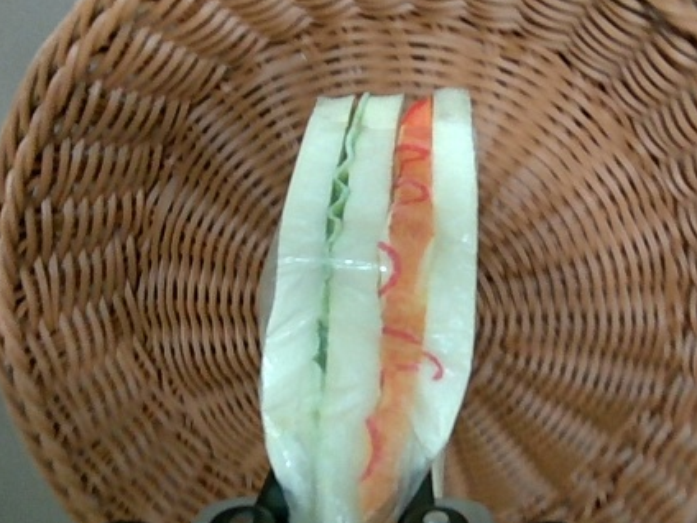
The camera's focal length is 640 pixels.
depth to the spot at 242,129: 9.7in.
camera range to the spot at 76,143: 8.9in.
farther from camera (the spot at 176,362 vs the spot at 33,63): The spot at 176,362.
